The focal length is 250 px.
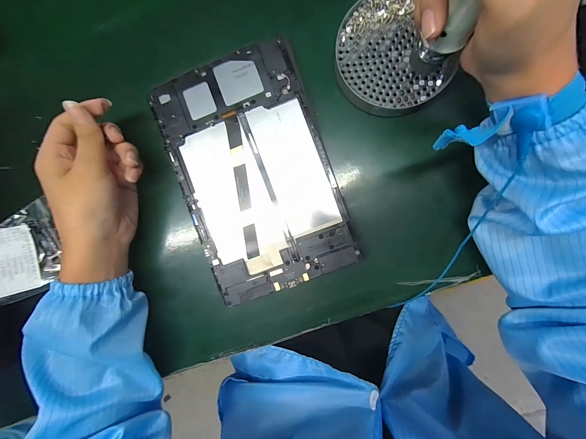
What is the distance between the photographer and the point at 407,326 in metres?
0.388

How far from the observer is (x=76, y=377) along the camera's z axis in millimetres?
240

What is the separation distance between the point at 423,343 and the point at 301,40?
552mm

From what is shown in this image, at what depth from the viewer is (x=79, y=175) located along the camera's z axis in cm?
22.5

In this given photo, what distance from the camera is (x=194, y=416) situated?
1.111 m

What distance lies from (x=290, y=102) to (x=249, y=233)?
13.9cm

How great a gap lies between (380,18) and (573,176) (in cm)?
21.2

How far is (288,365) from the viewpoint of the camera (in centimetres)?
38.3

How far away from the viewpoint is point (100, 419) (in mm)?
244

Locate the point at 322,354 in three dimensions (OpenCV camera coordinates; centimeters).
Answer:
(4.2, 18.8, 35.5)

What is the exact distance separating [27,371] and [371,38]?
1.467 feet

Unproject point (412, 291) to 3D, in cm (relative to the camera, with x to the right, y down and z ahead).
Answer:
(12.6, 7.6, 26.7)

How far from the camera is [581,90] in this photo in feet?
0.513

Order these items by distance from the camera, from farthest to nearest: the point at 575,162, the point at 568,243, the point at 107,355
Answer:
the point at 107,355, the point at 568,243, the point at 575,162

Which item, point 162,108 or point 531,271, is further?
point 162,108

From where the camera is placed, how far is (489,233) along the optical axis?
227mm

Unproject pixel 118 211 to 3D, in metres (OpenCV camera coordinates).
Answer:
(-0.169, -0.007, 0.245)

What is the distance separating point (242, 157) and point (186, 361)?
235 millimetres

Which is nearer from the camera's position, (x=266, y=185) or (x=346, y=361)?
(x=266, y=185)

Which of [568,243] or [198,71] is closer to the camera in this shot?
[568,243]

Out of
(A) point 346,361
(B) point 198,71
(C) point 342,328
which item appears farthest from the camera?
(C) point 342,328

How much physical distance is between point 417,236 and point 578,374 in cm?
14.9

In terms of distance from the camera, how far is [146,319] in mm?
272
